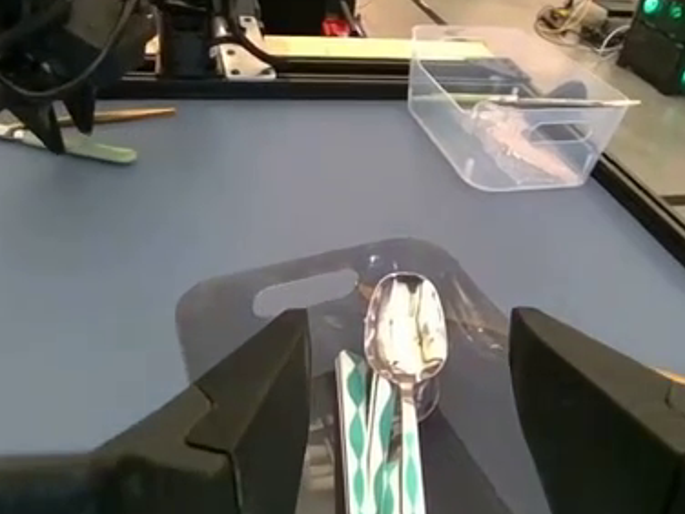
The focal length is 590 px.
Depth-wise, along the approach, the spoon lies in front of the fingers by 16 cm.
